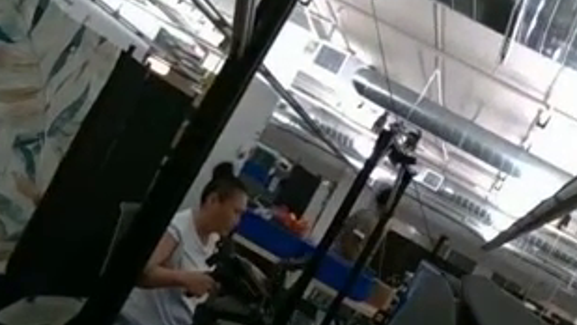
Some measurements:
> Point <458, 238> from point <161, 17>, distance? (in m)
I get 3.03 metres.
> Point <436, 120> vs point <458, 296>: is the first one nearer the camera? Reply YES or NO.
NO.
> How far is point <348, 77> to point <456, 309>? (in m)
Around 5.10 metres, point to point.
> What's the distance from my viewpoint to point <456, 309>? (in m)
Maybe 0.09 metres.
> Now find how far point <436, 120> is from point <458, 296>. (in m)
approx 4.91 metres
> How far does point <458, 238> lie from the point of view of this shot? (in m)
About 5.15 metres.
